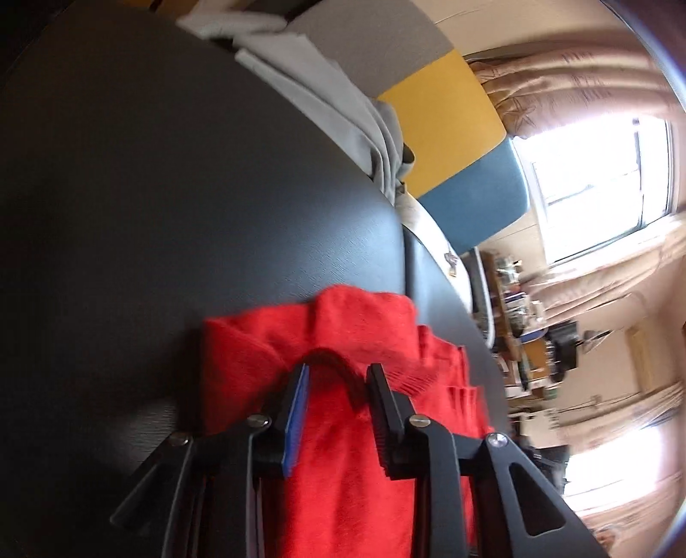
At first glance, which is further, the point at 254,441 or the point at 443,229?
the point at 443,229

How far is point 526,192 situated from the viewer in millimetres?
848

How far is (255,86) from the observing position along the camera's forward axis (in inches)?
8.52

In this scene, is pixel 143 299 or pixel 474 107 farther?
pixel 474 107

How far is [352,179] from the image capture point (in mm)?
306

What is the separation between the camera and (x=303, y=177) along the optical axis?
23.1 centimetres

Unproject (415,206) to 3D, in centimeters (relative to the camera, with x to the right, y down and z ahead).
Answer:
(24.9, -29.2, 78.2)

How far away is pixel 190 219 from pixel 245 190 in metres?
0.054

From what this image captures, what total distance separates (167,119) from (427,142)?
32.26 inches

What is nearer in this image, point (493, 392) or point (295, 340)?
point (295, 340)

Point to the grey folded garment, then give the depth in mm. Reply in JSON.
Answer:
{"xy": [326, 90], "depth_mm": 446}

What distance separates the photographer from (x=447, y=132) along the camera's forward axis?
692 millimetres

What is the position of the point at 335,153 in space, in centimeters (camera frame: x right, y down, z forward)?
(-0.3, -18.0, 29.5)

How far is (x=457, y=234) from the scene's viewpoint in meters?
1.000

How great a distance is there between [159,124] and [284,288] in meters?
0.157

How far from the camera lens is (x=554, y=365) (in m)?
1.877

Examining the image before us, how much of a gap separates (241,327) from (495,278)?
1.508 m

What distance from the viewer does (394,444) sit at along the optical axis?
0.240 feet

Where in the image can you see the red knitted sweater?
(352,451)
